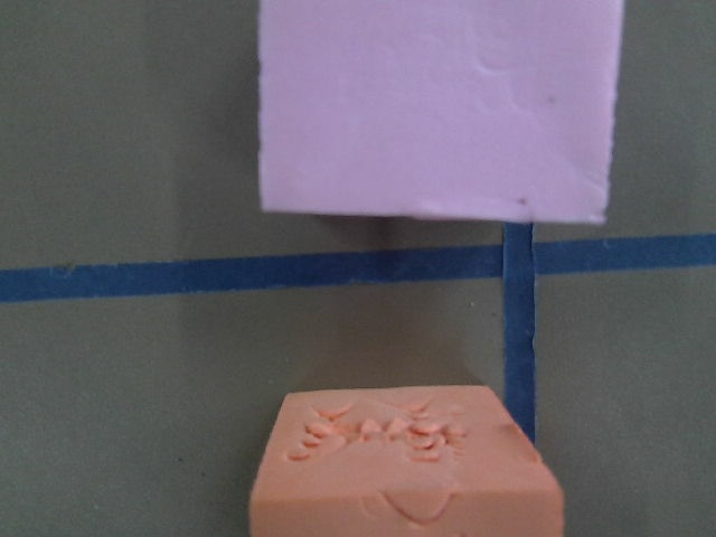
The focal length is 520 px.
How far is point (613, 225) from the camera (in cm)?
15.3
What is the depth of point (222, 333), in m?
0.155
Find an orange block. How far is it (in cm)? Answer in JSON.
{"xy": [431, 461], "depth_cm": 11.1}
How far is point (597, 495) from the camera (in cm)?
16.5
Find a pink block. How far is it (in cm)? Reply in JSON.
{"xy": [426, 109], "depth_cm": 8.9}
